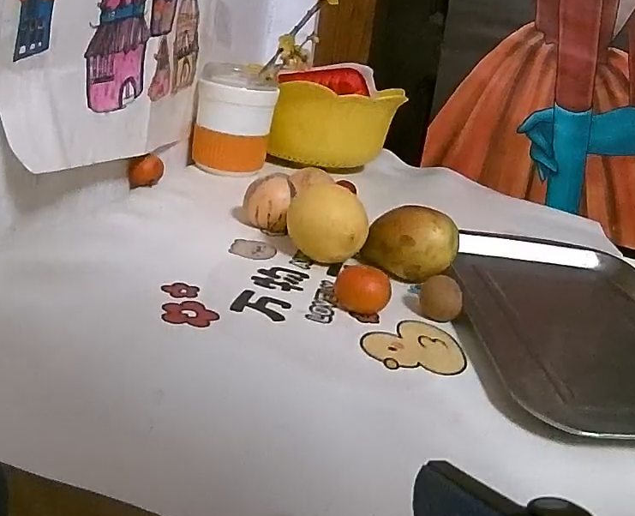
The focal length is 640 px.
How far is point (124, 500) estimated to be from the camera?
186mm

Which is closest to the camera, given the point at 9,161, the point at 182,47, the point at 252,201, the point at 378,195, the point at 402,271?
the point at 9,161

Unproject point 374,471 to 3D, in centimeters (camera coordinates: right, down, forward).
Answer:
(2.3, 8.0, 23.2)

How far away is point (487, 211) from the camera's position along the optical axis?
70.7cm

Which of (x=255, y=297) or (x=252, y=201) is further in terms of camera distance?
(x=252, y=201)

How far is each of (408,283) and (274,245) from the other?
0.331ft

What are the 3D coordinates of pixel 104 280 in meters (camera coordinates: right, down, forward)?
(-0.120, 0.012, 0.346)

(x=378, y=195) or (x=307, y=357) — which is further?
(x=378, y=195)

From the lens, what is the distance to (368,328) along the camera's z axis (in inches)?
14.06

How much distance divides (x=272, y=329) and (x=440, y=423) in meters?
0.105

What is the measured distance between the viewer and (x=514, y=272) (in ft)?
1.657

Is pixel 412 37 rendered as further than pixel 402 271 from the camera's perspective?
Yes

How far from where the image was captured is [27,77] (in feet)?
1.161

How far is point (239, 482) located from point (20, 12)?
295 mm

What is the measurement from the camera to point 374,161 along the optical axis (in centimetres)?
84.2

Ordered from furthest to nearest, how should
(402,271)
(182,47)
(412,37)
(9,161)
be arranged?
1. (412,37)
2. (182,47)
3. (402,271)
4. (9,161)

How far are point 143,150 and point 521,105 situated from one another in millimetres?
756

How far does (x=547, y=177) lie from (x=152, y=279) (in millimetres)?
891

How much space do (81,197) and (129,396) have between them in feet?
0.814

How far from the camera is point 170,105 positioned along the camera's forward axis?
558 millimetres

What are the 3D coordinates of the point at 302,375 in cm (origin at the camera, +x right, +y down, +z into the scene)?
(-0.7, 5.4, 29.0)

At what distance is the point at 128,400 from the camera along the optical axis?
0.242 m

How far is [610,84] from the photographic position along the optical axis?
1006 millimetres
